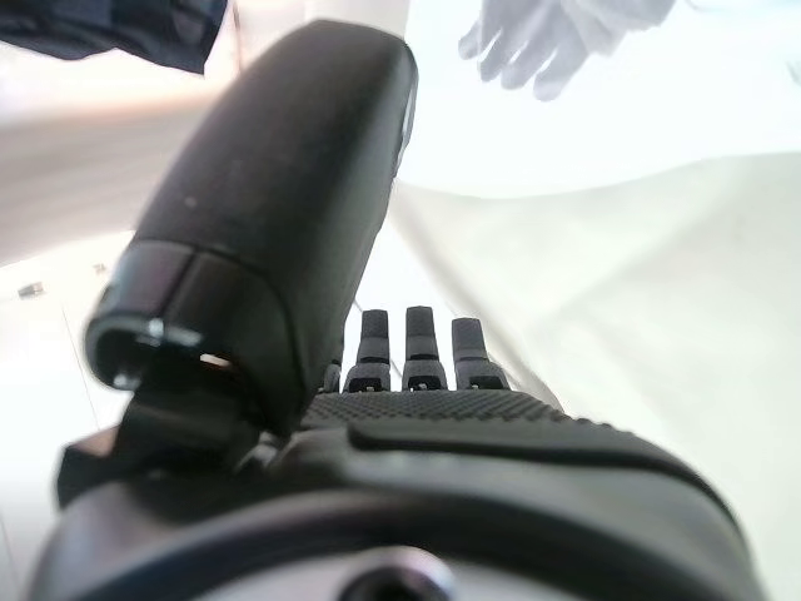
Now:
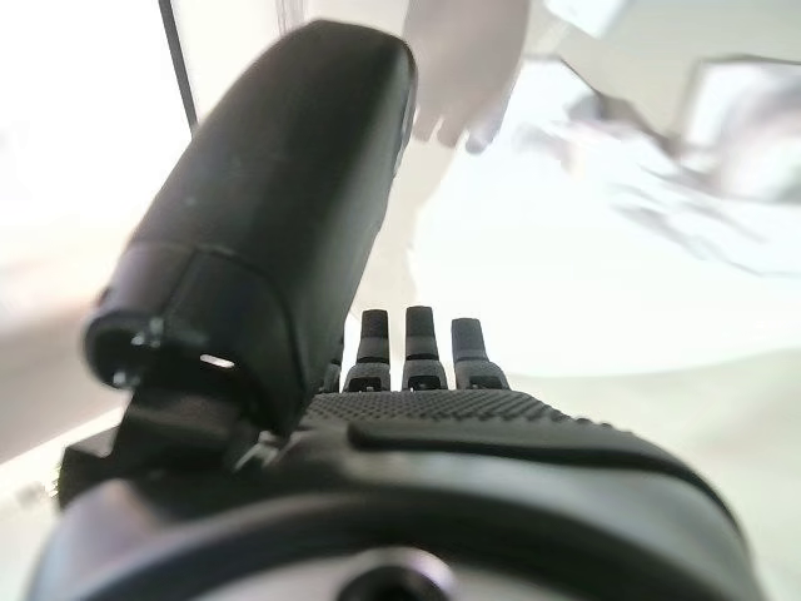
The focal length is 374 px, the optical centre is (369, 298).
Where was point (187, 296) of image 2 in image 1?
on the gripper
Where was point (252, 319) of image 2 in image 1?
on the gripper
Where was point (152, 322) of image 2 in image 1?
on the gripper
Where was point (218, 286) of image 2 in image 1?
on the gripper
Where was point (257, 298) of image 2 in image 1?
on the gripper
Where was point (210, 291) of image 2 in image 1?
on the gripper
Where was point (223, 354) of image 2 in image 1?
on the gripper
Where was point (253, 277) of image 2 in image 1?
on the gripper
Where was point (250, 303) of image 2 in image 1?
on the gripper
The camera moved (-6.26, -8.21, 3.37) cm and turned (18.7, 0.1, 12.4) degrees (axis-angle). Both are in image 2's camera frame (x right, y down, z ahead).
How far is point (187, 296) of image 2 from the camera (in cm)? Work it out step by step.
Match in image 1: it moves with the camera, so can't triangulate
Estimated depth: about 4.6 cm
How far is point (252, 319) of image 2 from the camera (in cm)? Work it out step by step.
Match in image 1: it moves with the camera, so can't triangulate
Estimated depth: about 4.8 cm
